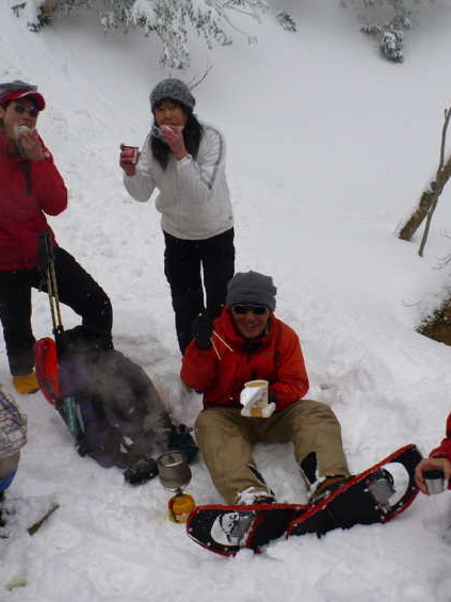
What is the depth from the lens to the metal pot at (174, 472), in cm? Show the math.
Edges: (173, 450), (173, 490)
Physical size across the line of sight: about 24.4 cm
Size in pixels = 490 - 450 = 40 px
Focal length: about 530 px
Distance = focal length * physical size / size in pixels = 530 * 24.4 / 40 = 323.3 cm
